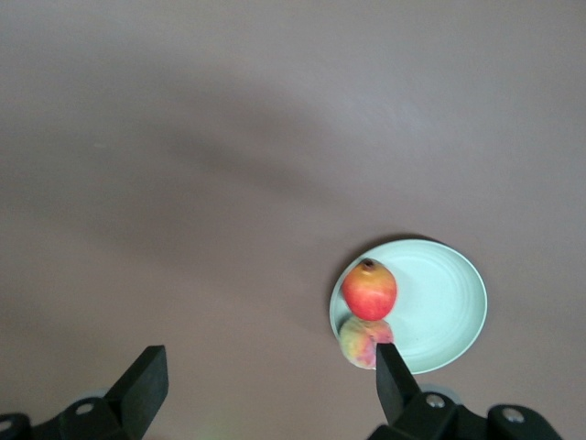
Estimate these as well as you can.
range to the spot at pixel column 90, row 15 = 17.5 inches.
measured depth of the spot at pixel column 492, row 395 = 22.5 inches.
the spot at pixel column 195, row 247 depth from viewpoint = 20.9 inches.
